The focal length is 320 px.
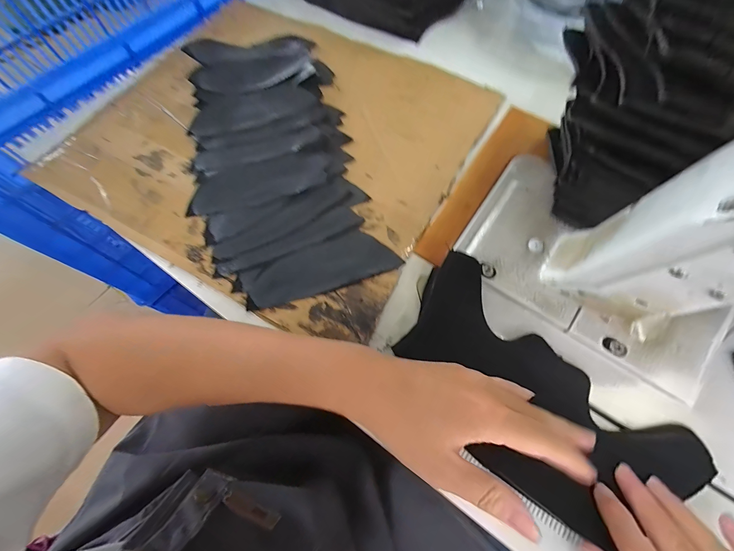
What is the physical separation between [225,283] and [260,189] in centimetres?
9.6

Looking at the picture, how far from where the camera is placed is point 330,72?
0.375 m

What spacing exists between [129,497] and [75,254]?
426 millimetres

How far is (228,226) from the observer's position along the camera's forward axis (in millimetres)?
299

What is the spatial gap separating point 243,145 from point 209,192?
0.200ft

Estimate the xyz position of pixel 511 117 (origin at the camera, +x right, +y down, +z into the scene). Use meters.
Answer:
(0.150, -0.164, 0.330)

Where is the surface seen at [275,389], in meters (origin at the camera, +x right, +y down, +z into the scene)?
(-0.062, 0.078, 0.217)

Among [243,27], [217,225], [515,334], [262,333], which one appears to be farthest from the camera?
[243,27]

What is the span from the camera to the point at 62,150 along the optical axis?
0.345 metres

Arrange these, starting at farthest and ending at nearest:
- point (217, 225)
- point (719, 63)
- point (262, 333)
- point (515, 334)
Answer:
point (217, 225)
point (515, 334)
point (262, 333)
point (719, 63)

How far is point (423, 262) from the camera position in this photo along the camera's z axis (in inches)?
11.54

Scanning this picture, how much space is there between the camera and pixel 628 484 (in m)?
0.210

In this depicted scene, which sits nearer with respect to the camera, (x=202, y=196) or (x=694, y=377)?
(x=694, y=377)

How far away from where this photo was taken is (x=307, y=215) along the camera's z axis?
307 mm

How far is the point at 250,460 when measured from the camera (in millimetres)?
371

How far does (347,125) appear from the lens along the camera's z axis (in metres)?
0.351

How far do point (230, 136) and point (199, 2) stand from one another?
0.804 ft

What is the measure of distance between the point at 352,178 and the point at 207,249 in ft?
0.505

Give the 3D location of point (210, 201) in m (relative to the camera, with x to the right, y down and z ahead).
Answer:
(-0.154, -0.073, 0.313)

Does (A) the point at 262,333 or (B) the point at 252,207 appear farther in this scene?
(B) the point at 252,207

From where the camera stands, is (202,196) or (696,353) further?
(202,196)

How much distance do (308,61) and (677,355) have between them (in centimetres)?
45.3

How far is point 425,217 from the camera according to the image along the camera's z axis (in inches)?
12.14
